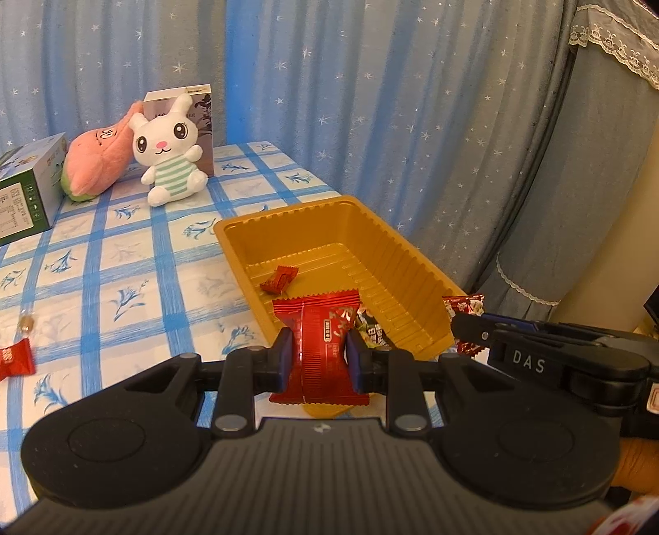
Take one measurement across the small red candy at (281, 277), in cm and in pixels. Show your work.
Physical size: about 4.8 cm
Edge pixels: (266, 293), (292, 266)
Size in the image = sqrt((292 - 266)^2 + (293 - 266)^2) = 37 px
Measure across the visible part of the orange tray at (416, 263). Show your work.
Physical size: about 25.9 cm
Edge pixels: (226, 260), (457, 285)
Size in the image = sqrt((457 - 226)^2 + (285 - 260)^2) = 232 px
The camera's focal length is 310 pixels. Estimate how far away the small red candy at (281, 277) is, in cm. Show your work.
Depth = focal length * physical size / size in the image = 310 * 4.8 / 37 = 40.2 cm
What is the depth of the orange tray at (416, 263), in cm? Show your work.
Depth = focal length * physical size / size in the image = 310 * 25.9 / 232 = 34.6 cm
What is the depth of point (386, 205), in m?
1.082
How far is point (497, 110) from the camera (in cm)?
89.9
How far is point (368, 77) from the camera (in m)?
0.711
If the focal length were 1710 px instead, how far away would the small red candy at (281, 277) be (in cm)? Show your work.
Depth = focal length * physical size / size in the image = 1710 * 4.8 / 37 = 221.8 cm
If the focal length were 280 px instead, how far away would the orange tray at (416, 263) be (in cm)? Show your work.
Depth = focal length * physical size / size in the image = 280 * 25.9 / 232 = 31.3 cm
